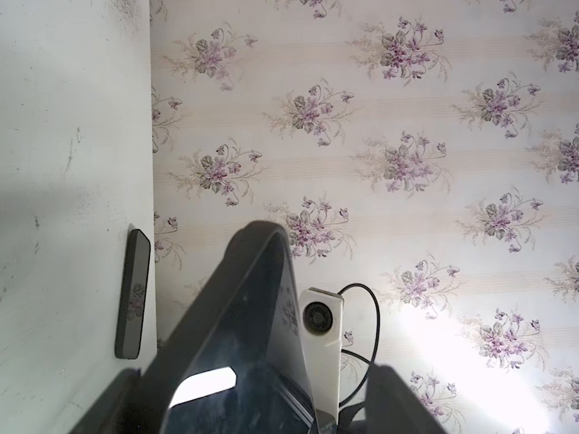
- Side offset from my fingertips to the phone at pixel (138, 247)?
1) 15.8 cm left
2) 15.8 cm right
- 1
- How far in front of the end effector tip, along its axis, is the phone at pixel (138, 247)?
1) 35.2 cm
2) 120.8 cm
3) 65.2 cm
- 1
